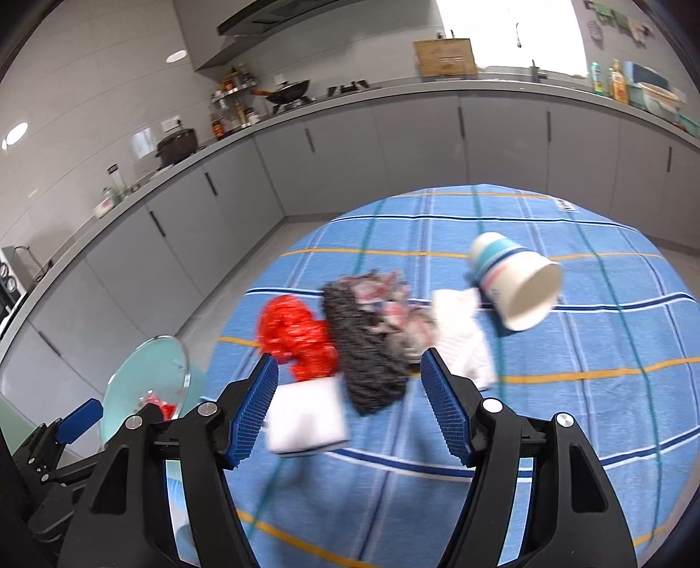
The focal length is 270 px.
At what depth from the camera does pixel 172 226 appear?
1114mm

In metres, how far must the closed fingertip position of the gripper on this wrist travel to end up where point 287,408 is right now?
0.085

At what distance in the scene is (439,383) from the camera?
0.293ft

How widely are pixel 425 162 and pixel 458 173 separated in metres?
0.178

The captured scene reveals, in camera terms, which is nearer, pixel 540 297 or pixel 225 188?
pixel 540 297

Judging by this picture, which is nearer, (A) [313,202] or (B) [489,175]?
(B) [489,175]

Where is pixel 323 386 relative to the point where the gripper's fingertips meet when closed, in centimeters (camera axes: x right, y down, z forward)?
(-1.9, 3.8, 6.4)

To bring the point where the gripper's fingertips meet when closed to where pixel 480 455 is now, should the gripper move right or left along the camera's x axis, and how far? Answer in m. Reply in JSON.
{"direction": "right", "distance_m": 0.036}

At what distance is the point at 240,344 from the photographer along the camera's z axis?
273 mm

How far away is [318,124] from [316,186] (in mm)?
417

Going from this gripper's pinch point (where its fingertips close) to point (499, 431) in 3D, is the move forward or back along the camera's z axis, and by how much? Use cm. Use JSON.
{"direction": "back", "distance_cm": 7.0}

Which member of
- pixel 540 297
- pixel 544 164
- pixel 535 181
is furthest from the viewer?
pixel 535 181

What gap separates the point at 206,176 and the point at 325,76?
43.99 inches

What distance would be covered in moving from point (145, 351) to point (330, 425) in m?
0.377

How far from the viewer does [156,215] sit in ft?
3.353

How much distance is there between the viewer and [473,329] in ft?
0.634

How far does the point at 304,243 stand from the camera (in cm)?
39.8

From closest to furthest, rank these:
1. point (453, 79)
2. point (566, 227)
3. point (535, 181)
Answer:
point (566, 227)
point (535, 181)
point (453, 79)

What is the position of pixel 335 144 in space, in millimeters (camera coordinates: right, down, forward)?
(-61, -785, 1340)

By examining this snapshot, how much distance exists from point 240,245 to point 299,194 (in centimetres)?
51.1

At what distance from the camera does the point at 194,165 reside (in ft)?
3.813

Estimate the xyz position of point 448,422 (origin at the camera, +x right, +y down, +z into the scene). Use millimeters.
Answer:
(34, 45, 78)

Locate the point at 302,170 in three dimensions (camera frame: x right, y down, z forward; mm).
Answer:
(-270, -719, 1547)

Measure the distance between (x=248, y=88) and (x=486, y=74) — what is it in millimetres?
1794

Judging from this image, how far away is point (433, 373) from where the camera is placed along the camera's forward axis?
0.097 m

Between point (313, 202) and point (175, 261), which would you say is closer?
point (175, 261)

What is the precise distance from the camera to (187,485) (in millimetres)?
42
